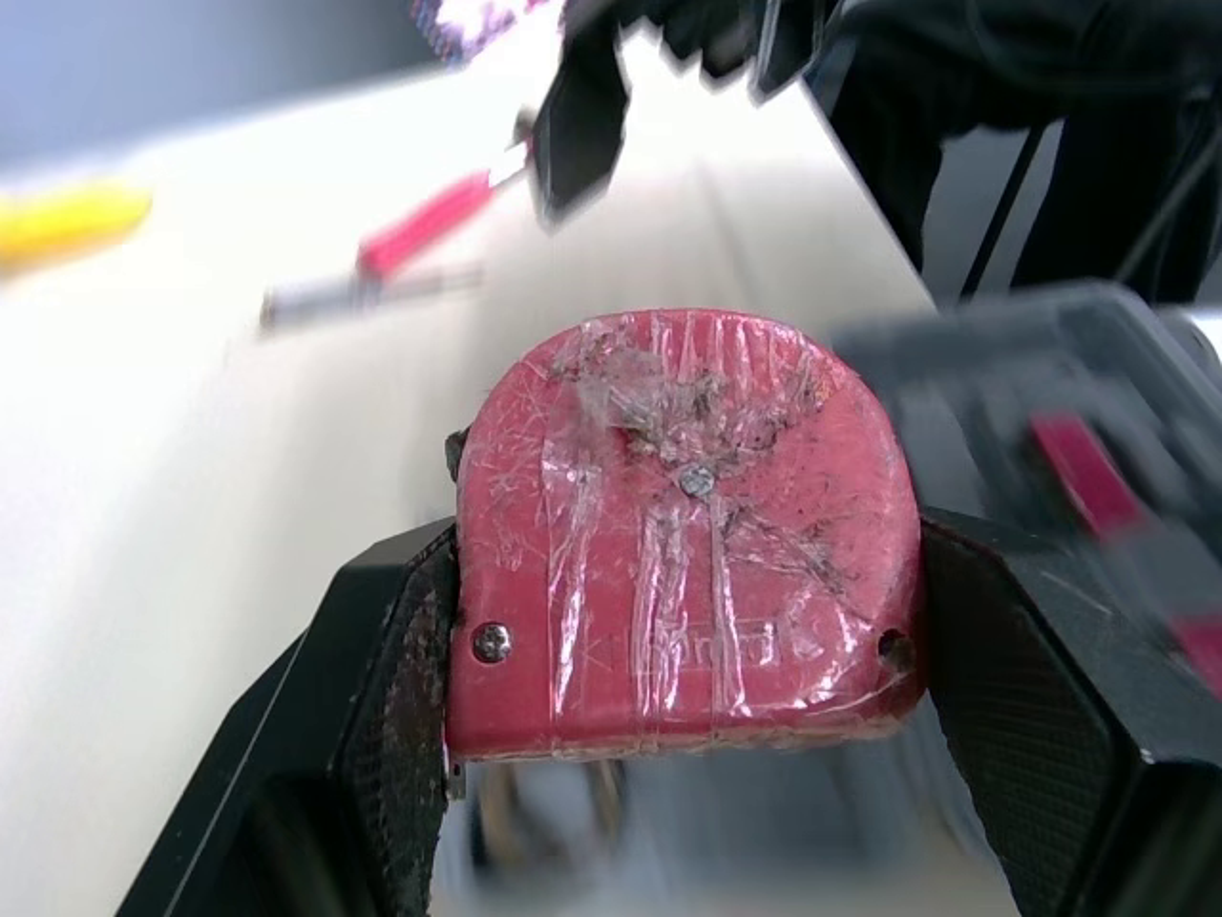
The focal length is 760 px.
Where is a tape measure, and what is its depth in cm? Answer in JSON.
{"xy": [684, 524], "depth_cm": 8.9}
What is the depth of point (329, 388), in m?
0.367
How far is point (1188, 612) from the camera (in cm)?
19.0
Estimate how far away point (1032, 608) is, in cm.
7.0
